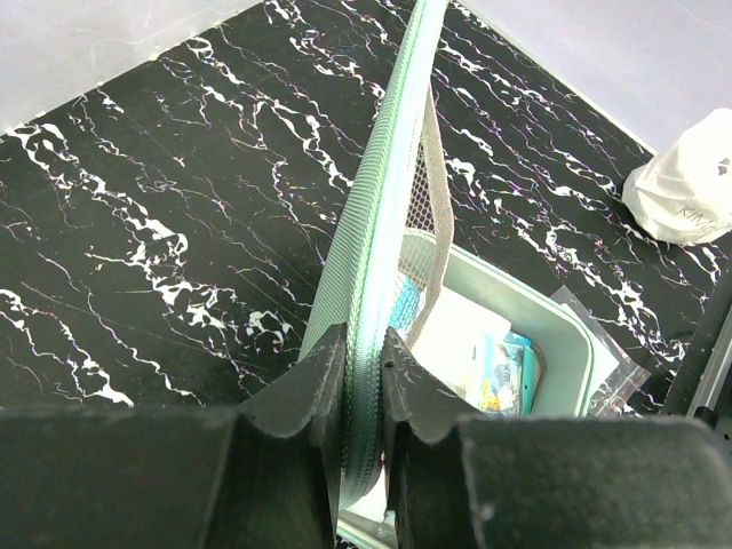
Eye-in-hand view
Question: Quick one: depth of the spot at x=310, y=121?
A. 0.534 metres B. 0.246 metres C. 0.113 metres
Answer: A. 0.534 metres

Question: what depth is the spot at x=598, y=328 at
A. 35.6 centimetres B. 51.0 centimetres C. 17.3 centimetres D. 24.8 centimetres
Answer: B. 51.0 centimetres

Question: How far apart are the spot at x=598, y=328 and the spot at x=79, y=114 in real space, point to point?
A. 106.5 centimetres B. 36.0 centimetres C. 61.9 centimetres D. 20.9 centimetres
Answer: C. 61.9 centimetres

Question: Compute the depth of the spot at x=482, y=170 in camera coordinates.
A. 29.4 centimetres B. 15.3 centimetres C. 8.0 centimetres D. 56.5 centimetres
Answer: D. 56.5 centimetres

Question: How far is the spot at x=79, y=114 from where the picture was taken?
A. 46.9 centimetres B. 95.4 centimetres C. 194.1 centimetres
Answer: A. 46.9 centimetres

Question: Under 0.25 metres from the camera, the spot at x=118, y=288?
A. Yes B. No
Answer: B. No

